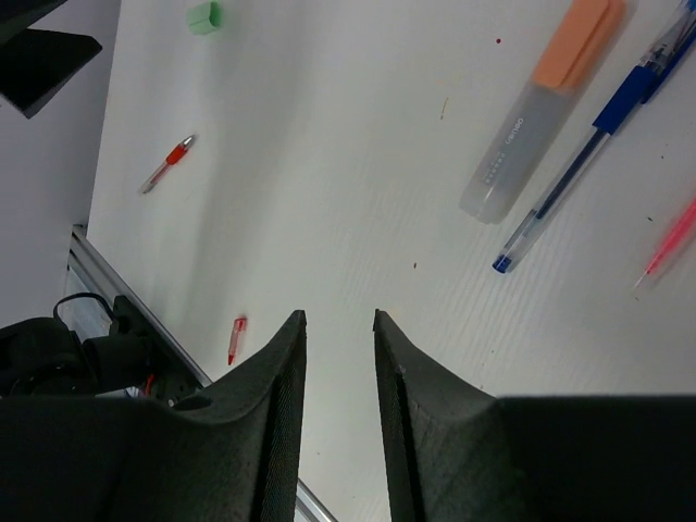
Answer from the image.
Question: Suppose the orange cap at 591,22 and the green cap at 203,19 trade spots. Would the orange cap at 591,22 then be the one farther right in the image?
Answer: no

Question: To close the horizontal gap between the green cap at 203,19 and the gripper by moving only the gripper, should it be shifted left or right?
Answer: left

Question: If the orange cap at 591,22 were in the middle of the frame, which direction, right or left, would the camera turn to put the red pen at 179,151 there instead?
Answer: left

